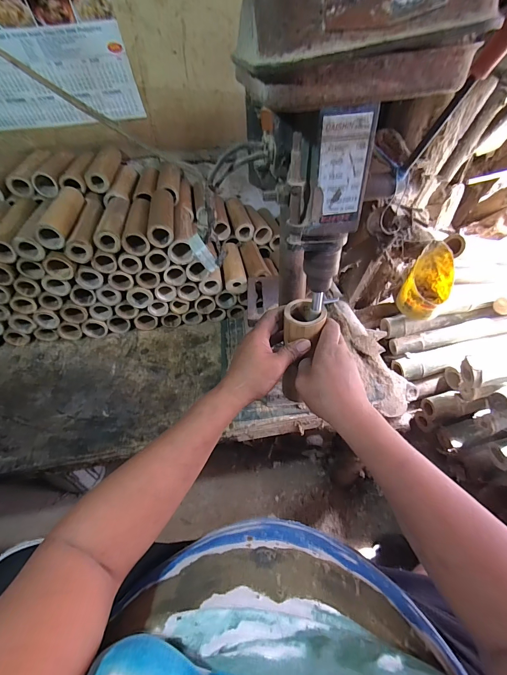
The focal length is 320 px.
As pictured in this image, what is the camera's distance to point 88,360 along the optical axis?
2.485ft

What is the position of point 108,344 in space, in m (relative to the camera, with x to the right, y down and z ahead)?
(-0.363, 0.018, 0.793)

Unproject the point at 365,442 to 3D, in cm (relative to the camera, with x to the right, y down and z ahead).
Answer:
(12.4, 11.6, 35.0)

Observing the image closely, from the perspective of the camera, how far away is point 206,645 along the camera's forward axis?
10.50 inches

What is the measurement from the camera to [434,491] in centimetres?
31.2

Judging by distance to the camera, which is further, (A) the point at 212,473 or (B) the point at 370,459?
(A) the point at 212,473

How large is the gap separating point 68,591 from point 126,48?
0.920 metres

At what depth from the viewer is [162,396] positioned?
687 mm

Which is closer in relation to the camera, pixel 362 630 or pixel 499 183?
pixel 362 630

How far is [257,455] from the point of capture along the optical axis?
108.0 centimetres

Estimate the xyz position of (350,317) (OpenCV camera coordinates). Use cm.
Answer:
(25.3, -5.3, 82.9)

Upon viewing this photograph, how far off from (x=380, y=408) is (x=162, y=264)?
560mm

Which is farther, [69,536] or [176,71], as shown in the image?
[176,71]

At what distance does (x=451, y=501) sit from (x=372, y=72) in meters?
0.361

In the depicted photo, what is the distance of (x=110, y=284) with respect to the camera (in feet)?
2.351

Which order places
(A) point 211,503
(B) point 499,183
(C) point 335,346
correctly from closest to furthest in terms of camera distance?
1. (C) point 335,346
2. (A) point 211,503
3. (B) point 499,183

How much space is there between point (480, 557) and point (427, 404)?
54.8 cm

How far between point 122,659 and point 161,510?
0.120 metres

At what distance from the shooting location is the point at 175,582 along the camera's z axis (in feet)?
1.111

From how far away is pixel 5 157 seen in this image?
85.9 centimetres

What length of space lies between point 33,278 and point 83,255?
14.2cm

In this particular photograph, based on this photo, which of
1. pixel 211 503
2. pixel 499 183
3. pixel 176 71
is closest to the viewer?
pixel 176 71

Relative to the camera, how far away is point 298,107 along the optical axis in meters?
0.214
